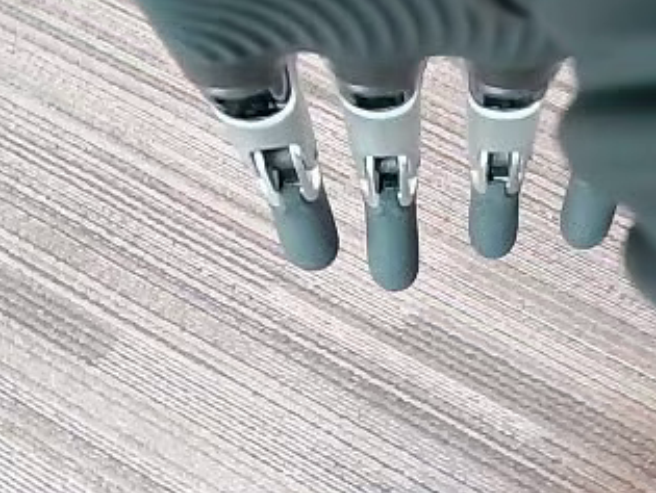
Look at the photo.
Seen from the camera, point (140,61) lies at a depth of 27.6 inches.
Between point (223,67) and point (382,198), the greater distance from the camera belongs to point (382,198).
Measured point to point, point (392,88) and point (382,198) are 2.3 inches apart.
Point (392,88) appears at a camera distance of 4.2 inches.
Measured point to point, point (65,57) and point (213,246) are 10.6 inches apart.
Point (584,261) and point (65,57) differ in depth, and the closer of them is point (584,261).
